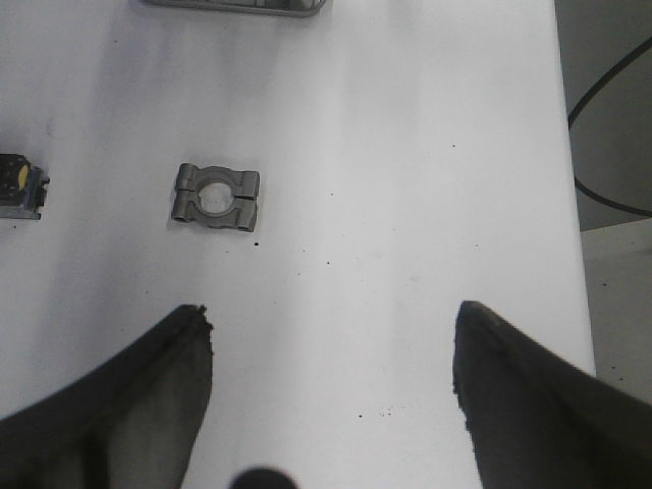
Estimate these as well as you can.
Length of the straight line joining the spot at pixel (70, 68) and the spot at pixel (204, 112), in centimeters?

10.5

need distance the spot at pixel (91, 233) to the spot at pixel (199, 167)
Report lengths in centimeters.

8.1

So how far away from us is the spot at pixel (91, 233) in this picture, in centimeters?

32.7

